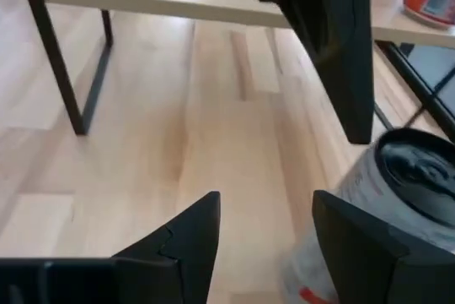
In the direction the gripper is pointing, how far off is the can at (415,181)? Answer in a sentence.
The can at (415,181) lies ahead of the gripper tips, along the gripper axis, by 13 millimetres.
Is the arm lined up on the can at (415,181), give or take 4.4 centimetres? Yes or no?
no
